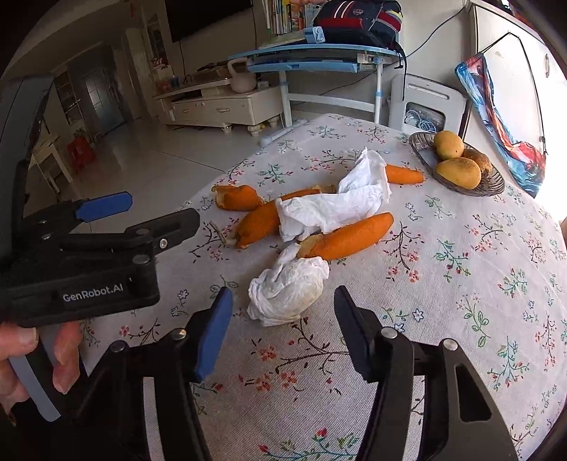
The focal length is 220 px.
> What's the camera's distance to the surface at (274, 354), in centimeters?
11.6 centimeters from the camera.
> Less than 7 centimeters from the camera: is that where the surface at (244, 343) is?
Nope
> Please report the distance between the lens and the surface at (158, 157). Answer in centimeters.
Somewhere near 142.4 centimeters.
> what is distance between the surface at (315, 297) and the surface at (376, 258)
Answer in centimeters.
About 5.8 centimeters, straight-line.
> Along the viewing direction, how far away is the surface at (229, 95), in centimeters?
It's 117.3 centimeters away.
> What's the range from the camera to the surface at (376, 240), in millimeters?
The surface at (376, 240) sits about 153 millimeters away.
